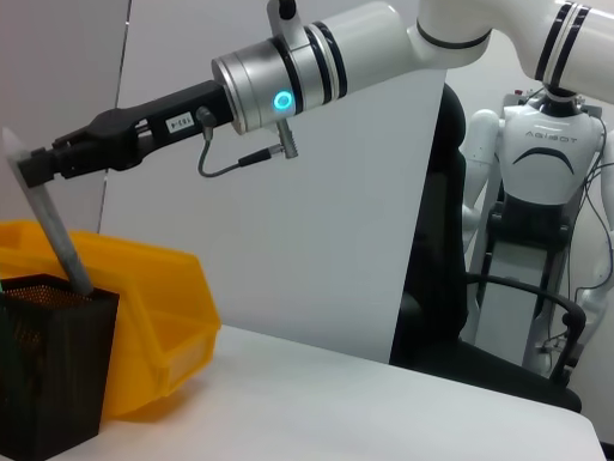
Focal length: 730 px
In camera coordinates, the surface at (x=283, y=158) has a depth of 35.5 in.
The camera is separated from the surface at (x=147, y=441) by 21.7 in.
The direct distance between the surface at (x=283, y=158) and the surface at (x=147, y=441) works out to 17.3 in.
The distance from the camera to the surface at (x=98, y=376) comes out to 20.8 in.
